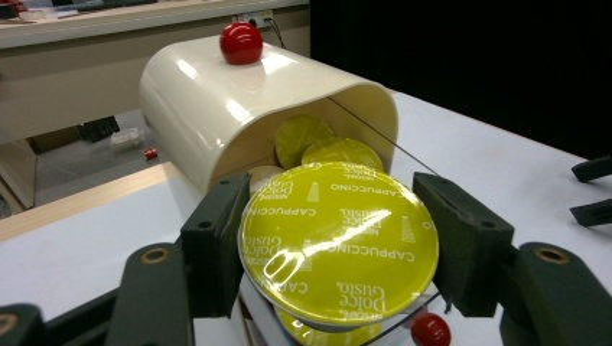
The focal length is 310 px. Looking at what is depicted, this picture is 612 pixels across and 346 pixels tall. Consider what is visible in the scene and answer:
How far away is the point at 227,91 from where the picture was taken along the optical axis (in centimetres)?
15.6

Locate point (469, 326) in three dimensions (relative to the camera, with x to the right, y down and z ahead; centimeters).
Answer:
(14.0, 13.1, 26.6)

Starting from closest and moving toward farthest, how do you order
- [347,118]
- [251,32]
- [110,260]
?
1. [251,32]
2. [347,118]
3. [110,260]

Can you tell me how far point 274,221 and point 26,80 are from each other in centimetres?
167.3

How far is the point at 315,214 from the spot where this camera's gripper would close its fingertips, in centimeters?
3.9

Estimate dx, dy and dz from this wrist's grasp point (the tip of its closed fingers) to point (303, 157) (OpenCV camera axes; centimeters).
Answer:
(-1.1, -1.8, 9.5)

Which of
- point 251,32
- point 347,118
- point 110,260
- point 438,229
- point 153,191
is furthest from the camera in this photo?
point 153,191

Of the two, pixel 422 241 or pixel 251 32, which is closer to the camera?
pixel 422 241

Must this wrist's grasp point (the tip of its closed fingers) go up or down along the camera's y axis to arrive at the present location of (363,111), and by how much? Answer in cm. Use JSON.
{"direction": "up", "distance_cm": 4.9}

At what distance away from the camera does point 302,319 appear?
0.208 feet

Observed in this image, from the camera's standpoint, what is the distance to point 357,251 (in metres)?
0.069

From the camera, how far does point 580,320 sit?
0.160ft

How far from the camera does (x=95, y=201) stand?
17.44 inches

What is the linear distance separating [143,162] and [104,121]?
495 millimetres

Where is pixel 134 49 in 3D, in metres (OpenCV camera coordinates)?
(-0.767, -0.555, 1.393)

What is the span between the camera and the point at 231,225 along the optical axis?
0.078m

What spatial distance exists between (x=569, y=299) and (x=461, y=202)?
1.22 inches

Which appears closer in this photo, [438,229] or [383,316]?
[383,316]

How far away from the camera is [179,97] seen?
0.177 metres

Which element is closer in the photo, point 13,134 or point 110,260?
point 110,260

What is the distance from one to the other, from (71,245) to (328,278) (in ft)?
1.347

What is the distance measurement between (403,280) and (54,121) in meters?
1.752

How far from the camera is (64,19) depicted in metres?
1.252

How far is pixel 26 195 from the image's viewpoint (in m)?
1.466

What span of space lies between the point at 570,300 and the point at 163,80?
21.9 centimetres

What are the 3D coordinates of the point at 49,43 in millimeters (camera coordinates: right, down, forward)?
(-1018, -515, 1234)

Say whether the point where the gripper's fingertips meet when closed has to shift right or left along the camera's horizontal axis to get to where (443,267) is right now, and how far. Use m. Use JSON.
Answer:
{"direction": "right", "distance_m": 0.026}
